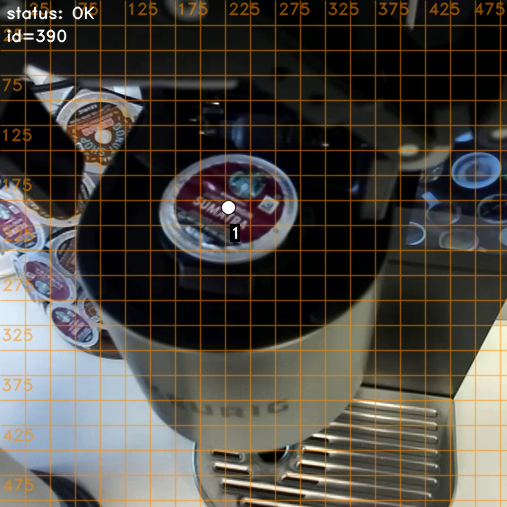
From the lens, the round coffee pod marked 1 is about 18.8 centimetres away.
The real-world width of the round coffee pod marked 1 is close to 5.1 centimetres.
